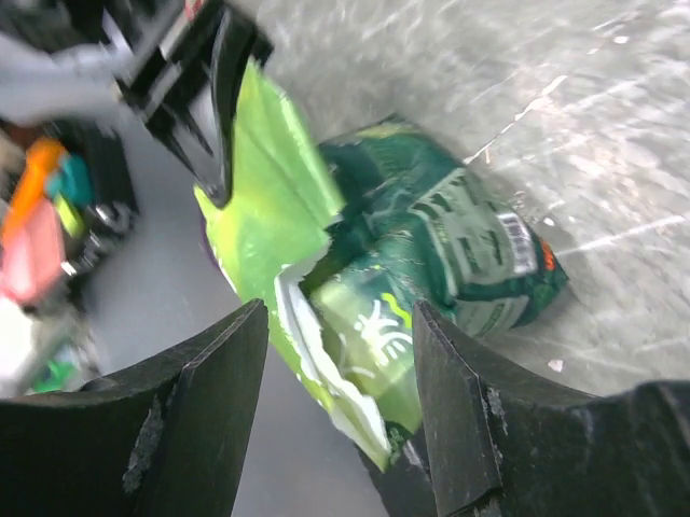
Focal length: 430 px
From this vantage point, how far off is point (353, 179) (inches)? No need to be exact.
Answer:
Maybe 10 in.
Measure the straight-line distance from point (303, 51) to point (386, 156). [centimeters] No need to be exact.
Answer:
approx 29 cm
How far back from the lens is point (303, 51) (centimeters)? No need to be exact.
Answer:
I'd estimate 50 cm.
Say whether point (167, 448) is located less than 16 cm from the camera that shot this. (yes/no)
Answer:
Yes.
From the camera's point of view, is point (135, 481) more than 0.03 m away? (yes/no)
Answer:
Yes.
